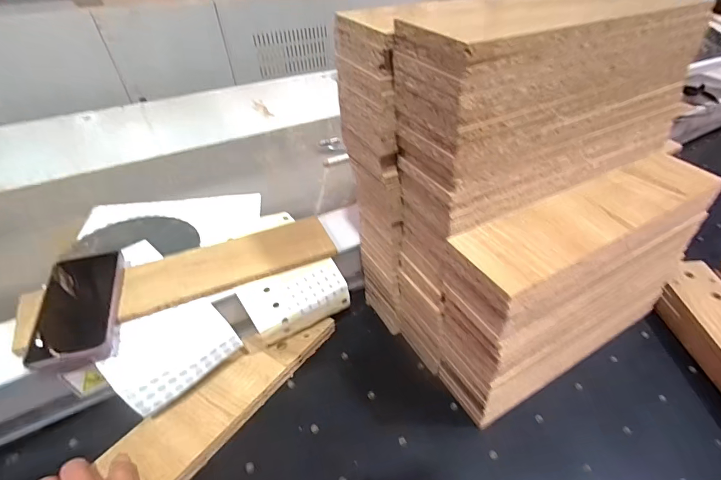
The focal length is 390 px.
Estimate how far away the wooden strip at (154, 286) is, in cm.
51.8
